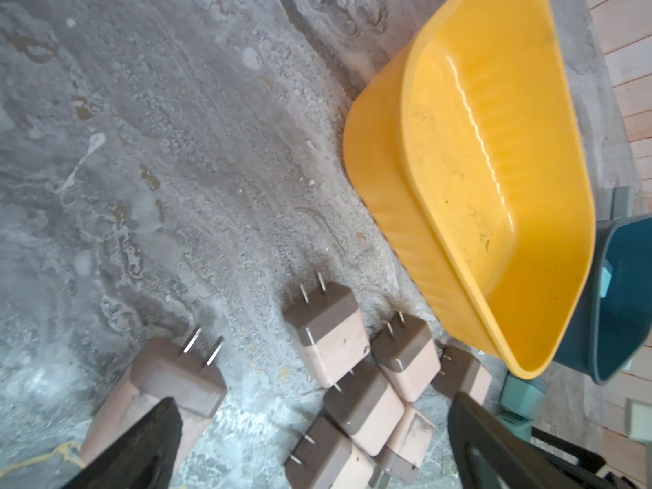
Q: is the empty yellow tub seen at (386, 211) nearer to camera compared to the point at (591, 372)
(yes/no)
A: Yes
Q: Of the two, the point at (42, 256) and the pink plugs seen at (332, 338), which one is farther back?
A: pink plugs seen at (332, 338)
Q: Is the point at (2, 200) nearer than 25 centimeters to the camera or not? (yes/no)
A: Yes
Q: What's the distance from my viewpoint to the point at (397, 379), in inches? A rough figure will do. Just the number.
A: 7
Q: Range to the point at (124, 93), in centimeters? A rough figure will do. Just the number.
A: 12
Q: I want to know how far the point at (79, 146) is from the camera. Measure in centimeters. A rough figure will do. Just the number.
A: 11
